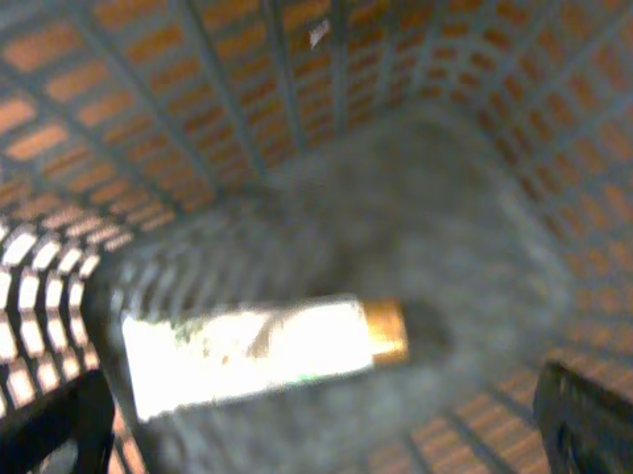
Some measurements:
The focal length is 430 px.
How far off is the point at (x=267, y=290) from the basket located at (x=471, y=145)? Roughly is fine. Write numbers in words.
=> twenty-one centimetres
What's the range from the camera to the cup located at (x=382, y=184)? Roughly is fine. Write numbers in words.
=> cup not found
